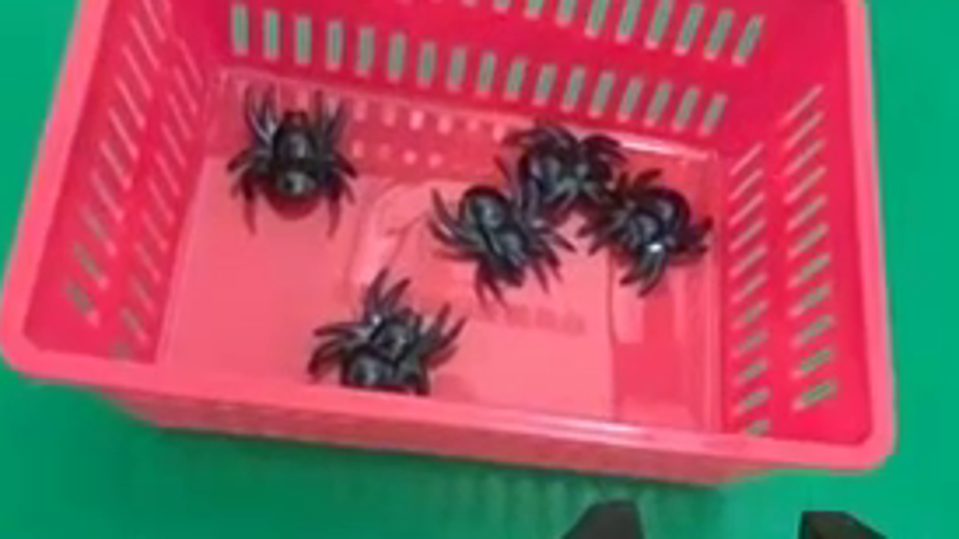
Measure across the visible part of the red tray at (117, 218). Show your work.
Real span ~ 15.3 cm
Edge pixels: (54, 105), (884, 271)
Span in pixels = sqrt((884 - 54)**2 + (271 - 105)**2) = 846 px
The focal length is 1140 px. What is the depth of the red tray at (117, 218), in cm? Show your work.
Distance = focal length * real span / span in pixels = 1140 * 15.3 / 846 = 20.6 cm
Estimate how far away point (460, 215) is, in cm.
26.2
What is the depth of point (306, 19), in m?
0.250
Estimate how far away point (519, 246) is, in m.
0.261
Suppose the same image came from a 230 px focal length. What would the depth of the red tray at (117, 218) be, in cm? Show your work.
Distance = focal length * real span / span in pixels = 230 * 15.3 / 846 = 4.2 cm
